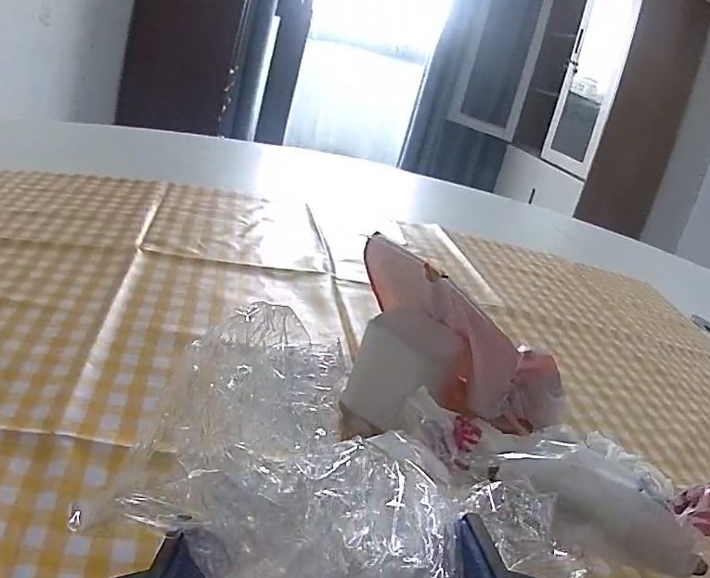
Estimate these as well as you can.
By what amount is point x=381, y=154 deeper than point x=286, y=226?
3.05 m
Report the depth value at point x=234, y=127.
3.19 m
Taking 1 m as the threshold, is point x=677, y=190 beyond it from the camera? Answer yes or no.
Yes
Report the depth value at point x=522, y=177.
3.02 m
